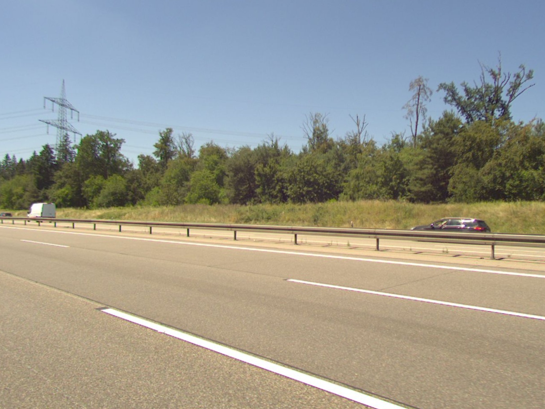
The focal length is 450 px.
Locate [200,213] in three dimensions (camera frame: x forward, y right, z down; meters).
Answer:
(61.85, -9.86, 1.24)

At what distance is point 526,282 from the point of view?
8.22 meters

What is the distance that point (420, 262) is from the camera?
1154 cm

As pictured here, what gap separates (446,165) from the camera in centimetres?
5356

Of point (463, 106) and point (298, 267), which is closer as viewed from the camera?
point (298, 267)

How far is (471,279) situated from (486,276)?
637mm

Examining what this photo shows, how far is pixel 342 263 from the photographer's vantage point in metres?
11.7

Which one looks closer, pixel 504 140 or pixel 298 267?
pixel 298 267

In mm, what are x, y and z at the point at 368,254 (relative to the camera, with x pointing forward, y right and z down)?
(13588, 2954, 1502)

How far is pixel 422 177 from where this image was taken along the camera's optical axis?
5373cm

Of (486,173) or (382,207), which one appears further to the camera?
(486,173)

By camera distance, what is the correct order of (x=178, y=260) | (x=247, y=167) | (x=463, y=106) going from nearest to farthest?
(x=178, y=260) → (x=463, y=106) → (x=247, y=167)

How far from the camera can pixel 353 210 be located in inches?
1763

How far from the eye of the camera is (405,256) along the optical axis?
13.1 m

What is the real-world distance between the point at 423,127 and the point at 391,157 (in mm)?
5362

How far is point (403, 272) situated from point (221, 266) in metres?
4.43

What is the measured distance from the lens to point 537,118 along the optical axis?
156 ft

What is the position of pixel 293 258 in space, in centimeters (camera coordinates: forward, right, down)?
(1289, 61, 151)

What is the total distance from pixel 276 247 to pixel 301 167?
51156 mm

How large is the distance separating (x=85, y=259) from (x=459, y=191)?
4251cm

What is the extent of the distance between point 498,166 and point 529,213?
14.0 meters

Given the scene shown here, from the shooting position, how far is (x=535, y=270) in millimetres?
9868

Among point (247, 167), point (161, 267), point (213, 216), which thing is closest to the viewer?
point (161, 267)
